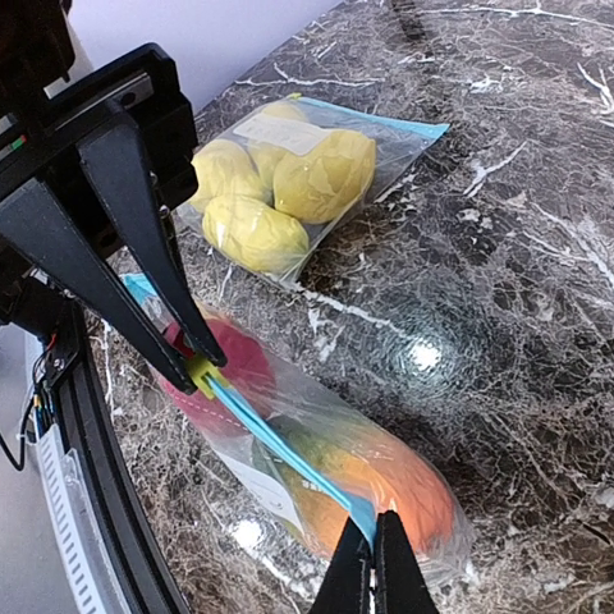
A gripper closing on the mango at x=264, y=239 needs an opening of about 0.044 m.
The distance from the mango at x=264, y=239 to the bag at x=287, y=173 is 0.058 m.
